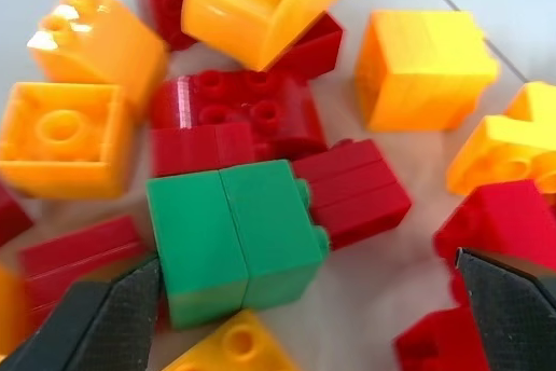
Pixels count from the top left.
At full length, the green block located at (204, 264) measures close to 3.6cm.
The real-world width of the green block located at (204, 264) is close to 1.8cm.
